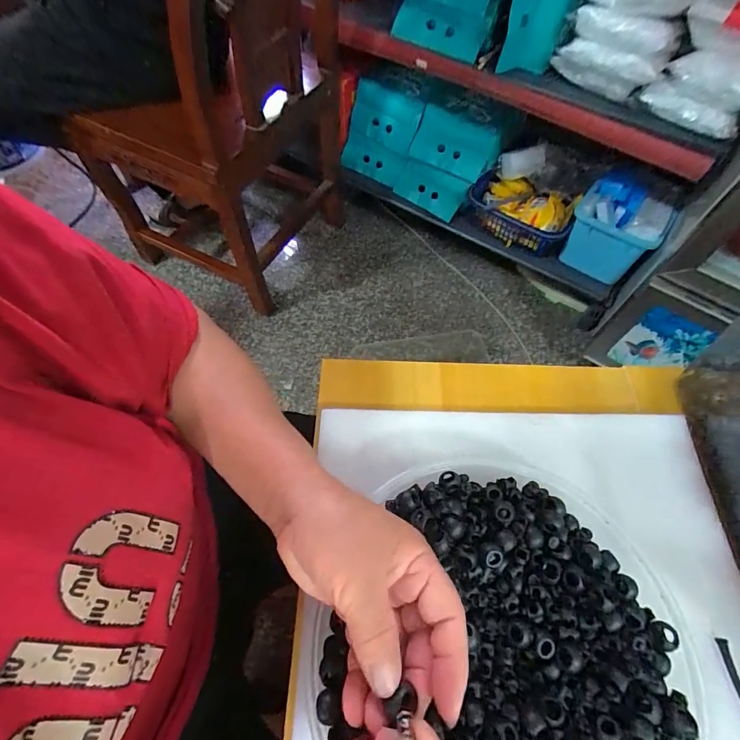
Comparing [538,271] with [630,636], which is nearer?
[630,636]

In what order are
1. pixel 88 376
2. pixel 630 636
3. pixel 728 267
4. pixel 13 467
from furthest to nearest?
pixel 728 267 > pixel 630 636 > pixel 88 376 > pixel 13 467

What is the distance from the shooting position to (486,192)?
112.8 cm

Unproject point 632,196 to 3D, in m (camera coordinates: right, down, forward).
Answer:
(0.728, -0.481, 1.085)

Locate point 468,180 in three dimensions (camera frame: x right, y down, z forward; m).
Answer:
(0.270, -0.518, 1.068)

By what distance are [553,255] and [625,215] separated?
27.1 centimetres

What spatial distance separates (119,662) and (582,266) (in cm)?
118.4

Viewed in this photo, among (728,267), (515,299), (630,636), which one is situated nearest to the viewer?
(630,636)

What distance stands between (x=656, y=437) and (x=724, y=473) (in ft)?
0.182

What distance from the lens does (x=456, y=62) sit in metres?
0.993

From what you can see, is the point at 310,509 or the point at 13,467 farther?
the point at 310,509

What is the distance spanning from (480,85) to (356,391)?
3.342 ft

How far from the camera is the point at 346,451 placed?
0.334 metres

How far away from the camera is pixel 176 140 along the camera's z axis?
0.899m

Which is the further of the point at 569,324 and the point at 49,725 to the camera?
the point at 569,324

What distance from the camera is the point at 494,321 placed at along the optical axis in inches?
45.19

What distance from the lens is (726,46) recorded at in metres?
0.820

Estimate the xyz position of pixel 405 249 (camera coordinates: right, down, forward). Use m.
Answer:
(0.116, -0.397, 1.289)

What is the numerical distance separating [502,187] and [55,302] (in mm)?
1184

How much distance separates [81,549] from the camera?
17.6cm

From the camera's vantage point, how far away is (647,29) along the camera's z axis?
869 mm

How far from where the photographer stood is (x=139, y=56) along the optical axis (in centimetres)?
77.1

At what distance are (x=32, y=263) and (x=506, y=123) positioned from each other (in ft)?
3.915
